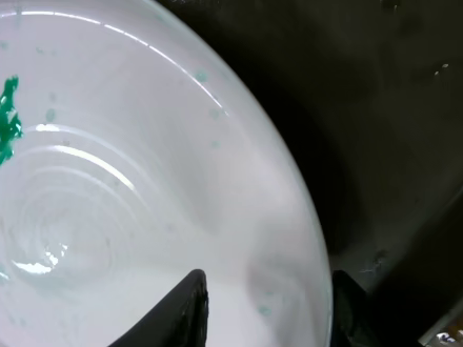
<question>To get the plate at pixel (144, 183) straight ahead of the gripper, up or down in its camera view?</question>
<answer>Up</answer>
